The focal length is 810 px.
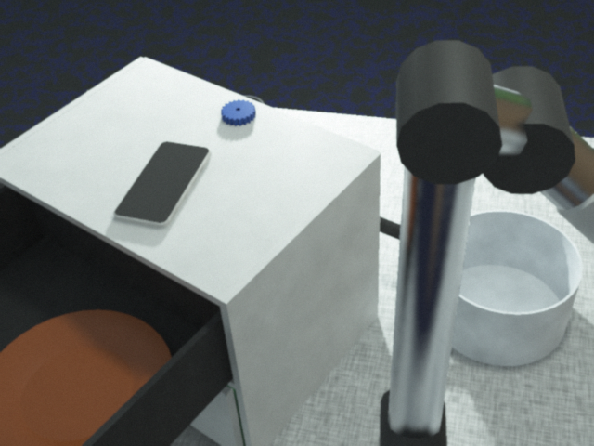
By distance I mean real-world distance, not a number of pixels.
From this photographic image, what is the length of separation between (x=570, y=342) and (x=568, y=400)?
0.099 meters

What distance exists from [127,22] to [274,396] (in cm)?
258.1

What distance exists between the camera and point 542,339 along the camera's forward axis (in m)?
1.105

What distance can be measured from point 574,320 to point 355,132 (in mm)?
557

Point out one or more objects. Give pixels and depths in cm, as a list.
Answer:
- plate [73, 375]: 95.8 cm
- phone [162, 185]: 96.8 cm

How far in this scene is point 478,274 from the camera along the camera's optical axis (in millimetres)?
1257

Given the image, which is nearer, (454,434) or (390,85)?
(454,434)

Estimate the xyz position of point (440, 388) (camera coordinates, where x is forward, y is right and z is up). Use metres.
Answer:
(0.778, 0.137, -0.158)

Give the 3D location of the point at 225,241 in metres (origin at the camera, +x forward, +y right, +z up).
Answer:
(0.905, -0.079, -0.020)

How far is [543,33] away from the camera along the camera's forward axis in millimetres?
3055

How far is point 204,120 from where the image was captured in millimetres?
1072

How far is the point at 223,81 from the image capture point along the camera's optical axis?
9.667 feet

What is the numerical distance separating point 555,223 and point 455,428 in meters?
0.436

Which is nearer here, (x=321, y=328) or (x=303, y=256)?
(x=303, y=256)

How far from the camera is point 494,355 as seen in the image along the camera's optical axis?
1.122 m

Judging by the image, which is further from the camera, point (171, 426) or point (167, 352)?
point (167, 352)

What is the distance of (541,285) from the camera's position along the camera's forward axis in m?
1.233

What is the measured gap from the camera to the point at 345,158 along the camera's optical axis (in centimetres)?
99.8
